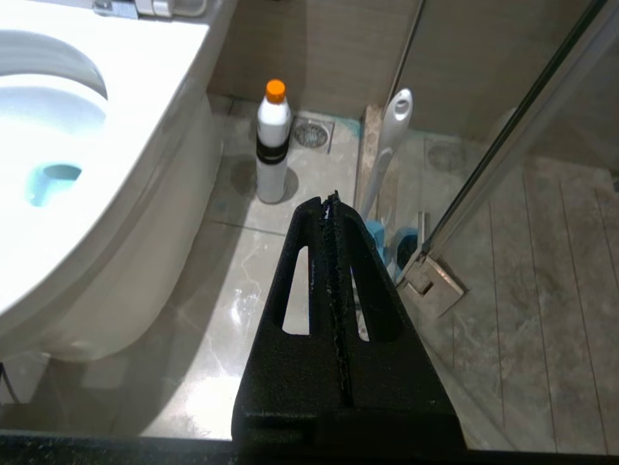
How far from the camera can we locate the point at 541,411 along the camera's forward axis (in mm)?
708

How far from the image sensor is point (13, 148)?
561 millimetres

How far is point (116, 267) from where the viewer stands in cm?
54.3

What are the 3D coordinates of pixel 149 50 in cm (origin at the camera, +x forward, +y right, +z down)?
(48.3, -18.9, -21.6)

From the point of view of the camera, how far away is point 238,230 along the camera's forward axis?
837 millimetres

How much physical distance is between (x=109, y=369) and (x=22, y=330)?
1.147ft

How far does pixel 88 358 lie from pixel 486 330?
0.694 meters

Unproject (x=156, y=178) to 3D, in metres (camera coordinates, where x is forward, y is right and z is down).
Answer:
(0.493, -0.184, -0.065)

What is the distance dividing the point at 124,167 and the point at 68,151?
0.856 ft

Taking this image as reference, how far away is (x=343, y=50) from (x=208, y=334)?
62.9 centimetres

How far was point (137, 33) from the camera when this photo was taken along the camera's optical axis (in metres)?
0.495

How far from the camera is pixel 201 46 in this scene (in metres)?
0.500

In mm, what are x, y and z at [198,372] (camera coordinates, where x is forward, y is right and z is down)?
(693, -187, 236)

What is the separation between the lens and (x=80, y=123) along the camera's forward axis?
0.561 metres

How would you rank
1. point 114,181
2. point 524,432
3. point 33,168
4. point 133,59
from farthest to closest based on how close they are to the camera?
point 524,432, point 33,168, point 133,59, point 114,181

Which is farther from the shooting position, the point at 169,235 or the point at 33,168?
the point at 169,235

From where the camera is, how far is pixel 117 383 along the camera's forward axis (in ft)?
2.203

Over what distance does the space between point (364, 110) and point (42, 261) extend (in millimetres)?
819

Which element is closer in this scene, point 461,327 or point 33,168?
point 33,168

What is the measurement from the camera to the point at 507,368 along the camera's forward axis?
740mm

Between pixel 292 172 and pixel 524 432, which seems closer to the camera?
pixel 524 432

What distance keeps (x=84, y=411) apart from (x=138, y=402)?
86mm

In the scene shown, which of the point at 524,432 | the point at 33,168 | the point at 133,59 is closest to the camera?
the point at 133,59
